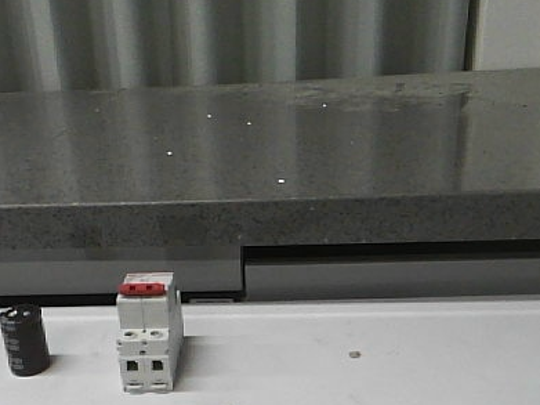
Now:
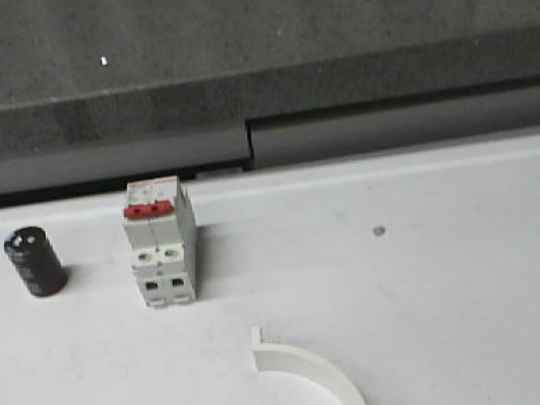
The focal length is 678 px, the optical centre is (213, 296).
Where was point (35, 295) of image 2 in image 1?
[15, 372]
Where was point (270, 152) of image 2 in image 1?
[260, 289]
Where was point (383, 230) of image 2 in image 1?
[358, 354]
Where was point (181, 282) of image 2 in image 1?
[161, 367]
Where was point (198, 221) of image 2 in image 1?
[185, 332]
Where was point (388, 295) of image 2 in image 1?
[360, 403]
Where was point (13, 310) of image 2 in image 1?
out of view
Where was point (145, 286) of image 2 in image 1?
[126, 365]
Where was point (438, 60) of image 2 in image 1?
[415, 213]
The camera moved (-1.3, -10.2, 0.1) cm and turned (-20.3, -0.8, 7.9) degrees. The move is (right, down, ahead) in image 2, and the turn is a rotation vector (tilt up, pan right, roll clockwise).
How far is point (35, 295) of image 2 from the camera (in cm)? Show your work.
Same point in image 1: (15, 372)
Lens distortion: small
Corrected for the turn = (15, 372) rotated by (20.3, 0.8, -7.9) degrees = (18, 156)
Shift in y = 156 - 295 = -139 px
Pixels from centre = 156 - 296 = -140 px
Depth = (focal length × move down - pixels from centre × move ahead) / shift = (678 × (-10.2) - (-140) × 0.1) / (-139) = (-6915.6 - (-14)) / (-139) = -6901.6 / (-139) = 49.7 cm
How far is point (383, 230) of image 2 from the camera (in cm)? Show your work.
Same point in image 1: (358, 354)
Lens distortion: small
Corrected for the turn = (358, 354) rotated by (20.3, 0.8, -7.9) degrees = (364, 87)
Shift in y = 87 - 230 = -143 px
Pixels from centre = 87 - 296 = -209 px
Depth = (focal length × move down - pixels from centre × move ahead) / shift = (678 × (-10.2) - (-209) × 0.1) / (-143) = (-6915.6 - (-20.9)) / (-143) = -6894.7 / (-143) = 48.2 cm
